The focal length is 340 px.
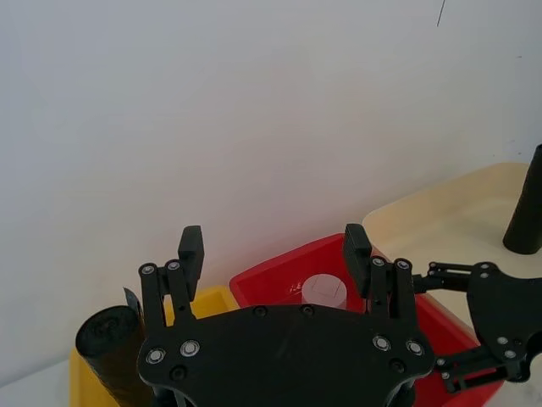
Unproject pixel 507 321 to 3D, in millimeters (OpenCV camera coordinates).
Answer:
(137, 72, 193)

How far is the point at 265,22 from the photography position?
336 mm

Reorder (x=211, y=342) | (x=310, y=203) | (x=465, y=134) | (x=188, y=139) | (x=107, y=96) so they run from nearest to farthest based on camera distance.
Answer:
(x=211, y=342) → (x=107, y=96) → (x=188, y=139) → (x=310, y=203) → (x=465, y=134)

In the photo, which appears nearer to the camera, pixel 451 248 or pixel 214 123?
pixel 214 123

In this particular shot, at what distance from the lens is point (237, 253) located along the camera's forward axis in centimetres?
47.0

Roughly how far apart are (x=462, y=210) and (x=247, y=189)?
1.339 feet

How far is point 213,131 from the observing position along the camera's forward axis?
0.372 metres

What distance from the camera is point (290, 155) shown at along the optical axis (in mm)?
430

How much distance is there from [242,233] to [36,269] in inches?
9.46

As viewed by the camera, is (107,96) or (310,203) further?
(310,203)

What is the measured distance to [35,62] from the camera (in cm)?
28.1

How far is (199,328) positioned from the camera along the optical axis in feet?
0.352

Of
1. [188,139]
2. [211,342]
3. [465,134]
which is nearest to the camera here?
[211,342]

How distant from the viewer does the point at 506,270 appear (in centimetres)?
48.8

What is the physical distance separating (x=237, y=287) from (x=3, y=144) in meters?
0.283

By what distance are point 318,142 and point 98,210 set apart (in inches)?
10.87

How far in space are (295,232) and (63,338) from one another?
33.8 cm

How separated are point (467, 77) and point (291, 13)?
0.314m

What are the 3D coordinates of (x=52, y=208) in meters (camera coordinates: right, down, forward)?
(-0.228, 0.010, 0.342)

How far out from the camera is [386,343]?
102mm

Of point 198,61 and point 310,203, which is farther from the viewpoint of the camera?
point 310,203

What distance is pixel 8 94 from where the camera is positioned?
285 millimetres

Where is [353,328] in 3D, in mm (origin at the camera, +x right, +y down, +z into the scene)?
(26, 42, 107)
